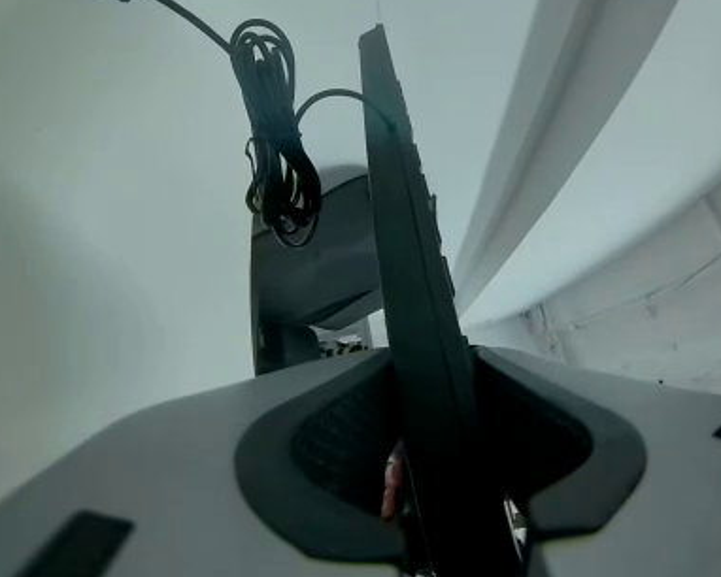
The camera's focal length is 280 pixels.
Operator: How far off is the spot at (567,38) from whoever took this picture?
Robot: ~25.5 cm
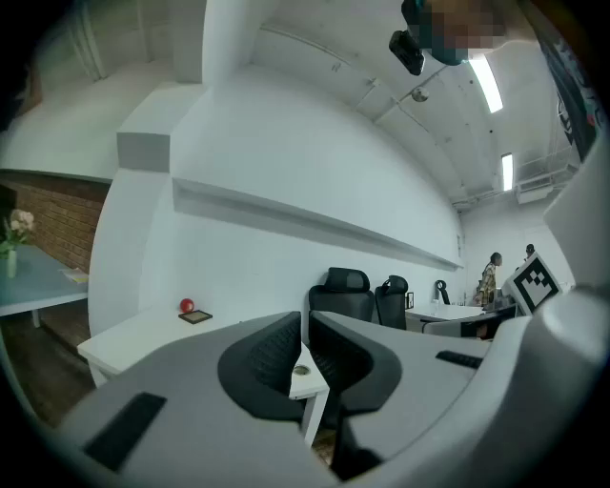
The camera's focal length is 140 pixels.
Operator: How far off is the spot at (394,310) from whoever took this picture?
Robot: ~112.2 cm
